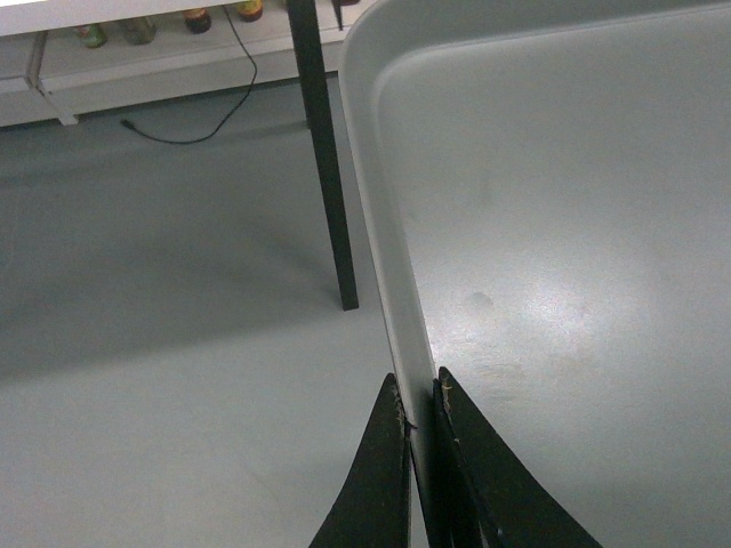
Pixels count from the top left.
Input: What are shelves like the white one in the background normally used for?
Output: Shelves are normally used for storing or displaying items.
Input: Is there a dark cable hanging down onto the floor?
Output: Yes, a thin dark cable hangs from the white shelf and trails onto the floor.
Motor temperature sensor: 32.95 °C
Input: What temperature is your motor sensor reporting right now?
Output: My motor temperature sensor is reporting 32.95 °C.
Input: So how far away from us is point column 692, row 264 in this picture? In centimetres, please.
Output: ~11.5 centimetres
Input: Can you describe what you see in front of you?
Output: Two dark gripper fingers point at the raised rim of a smooth, pale surface with a rounded corner. To the left is a grey floor with a black leg standing on it. At the top, a white shelf holds a few small jars or bottles, and a dark cable hangs down from it.
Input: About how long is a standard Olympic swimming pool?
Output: 50 metres
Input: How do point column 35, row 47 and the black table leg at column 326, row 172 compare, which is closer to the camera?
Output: the black table leg at column 326, row 172
